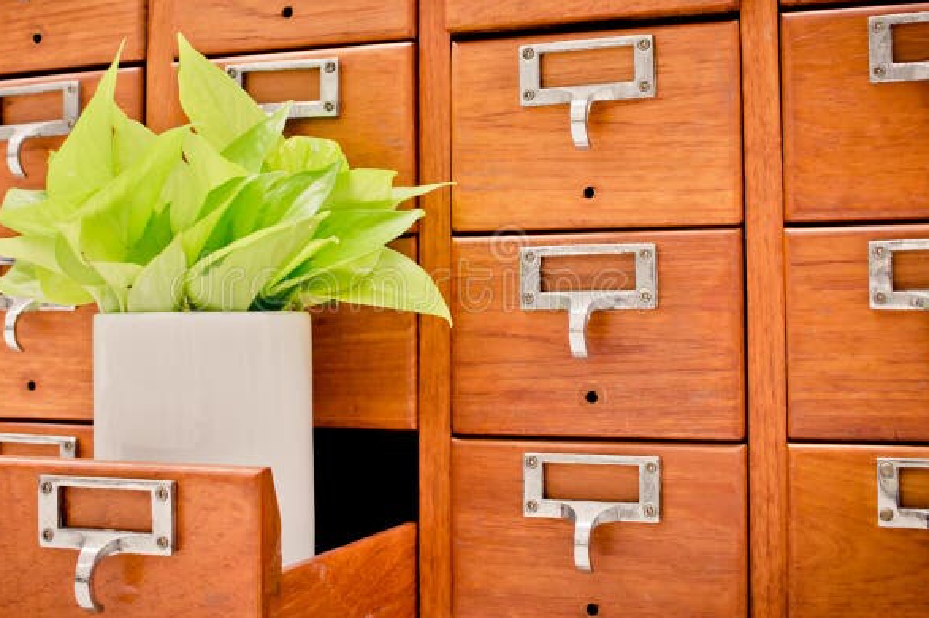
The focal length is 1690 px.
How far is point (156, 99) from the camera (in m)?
0.965
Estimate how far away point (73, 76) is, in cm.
98.3
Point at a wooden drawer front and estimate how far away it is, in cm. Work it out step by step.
Position in the image: (625, 558)
Edge pixels: (454, 536), (742, 561)
Span in the image = sqrt((742 - 454)^2 + (561 - 536)^2) = 289 px
Physical span: about 14.9 cm
Distance = focal length * physical span / span in the image = 1690 * 14.9 / 289 = 87.1 cm
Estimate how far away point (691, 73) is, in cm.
87.5
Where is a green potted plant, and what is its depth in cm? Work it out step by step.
Position in the image: (206, 274)
Edge pixels: (102, 80), (311, 550)
Span in the image = sqrt((311 - 102)^2 + (550 - 80)^2) = 514 px
Physical span: about 25.0 cm
Distance = focal length * physical span / span in the image = 1690 * 25.0 / 514 = 82.2 cm
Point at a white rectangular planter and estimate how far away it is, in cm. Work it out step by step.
Position in the image: (211, 398)
Edge pixels: (94, 331), (313, 455)
Span in the image = sqrt((313 - 94)^2 + (455 - 331)^2) = 252 px
Physical span: about 12.1 cm
Distance = focal length * physical span / span in the image = 1690 * 12.1 / 252 = 81.1 cm
